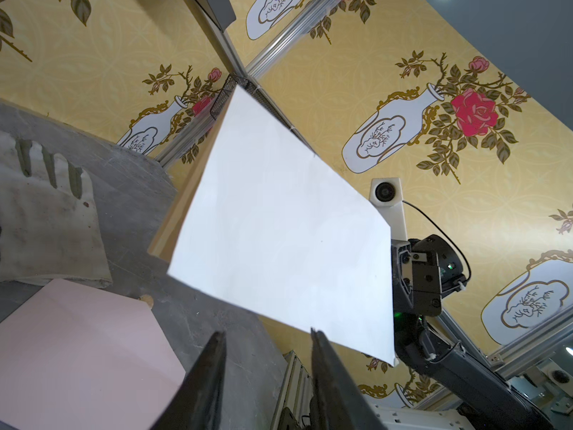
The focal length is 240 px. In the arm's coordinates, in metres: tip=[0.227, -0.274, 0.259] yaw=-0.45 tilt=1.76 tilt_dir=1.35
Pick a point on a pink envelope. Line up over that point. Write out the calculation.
Pink envelope: at (77, 363)
Spot straight below the gripper: below the image
Gap right in the image ≈ -0.030 m
Gap up in the image ≈ 0.147 m
Image right, in the arm's axes = (cos(yaw), sin(yaw)) = (cos(-0.45), sin(-0.45)) = (0.900, -0.435)
Image up, in the arm's axes = (-sin(yaw), cos(yaw)) = (0.435, 0.900)
Move = gap right * image right + gap up * image up = -0.030 * (0.900, -0.435) + 0.147 * (0.435, 0.900) = (0.037, 0.145) m
Goal = tip + move = (0.227, -0.274) + (0.037, 0.145) = (0.264, -0.129) m
Distance to move = sqrt(0.037^2 + 0.145^2) = 0.150 m
Lined up before the move (within 0.02 m)? 0.150 >= 0.02, so no
